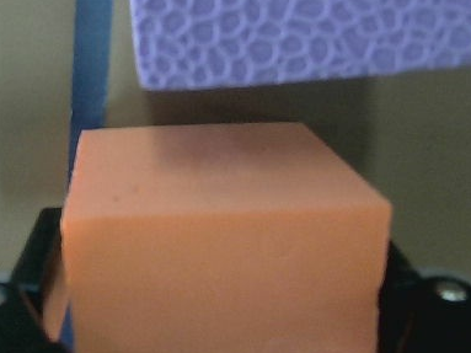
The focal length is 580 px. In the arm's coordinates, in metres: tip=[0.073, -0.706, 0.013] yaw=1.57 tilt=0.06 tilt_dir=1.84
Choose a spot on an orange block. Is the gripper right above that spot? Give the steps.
Orange block: at (224, 242)
Spot straight below the gripper: (202, 231)
Offset right in the picture ≈ -0.001 m
Offset up in the picture ≈ 0.018 m
Picture right, in the arm's axes = (cos(yaw), sin(yaw)) = (cos(1.57), sin(1.57)) = (0.001, 1.000)
Picture up, in the arm's axes = (-sin(yaw), cos(yaw)) = (-1.000, 0.001)
Move = offset right × picture right + offset up × picture up = -0.001 × (0.001, 1.000) + 0.018 × (-1.000, 0.001) = (-0.018, -0.001) m
Goal = tip + move = (0.073, -0.706) + (-0.018, -0.001) = (0.055, -0.707) m
Length of the move = √((-0.018)² + (-0.001)²) = 0.018 m
Lined up (within 0.02 m)? 0.018 < 0.02, so yes
